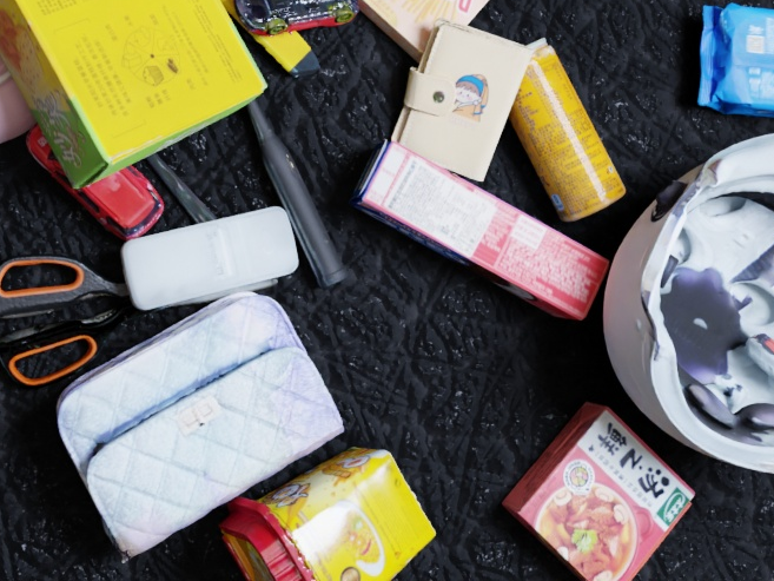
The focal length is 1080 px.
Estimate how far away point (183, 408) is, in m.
0.772
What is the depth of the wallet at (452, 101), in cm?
87.4
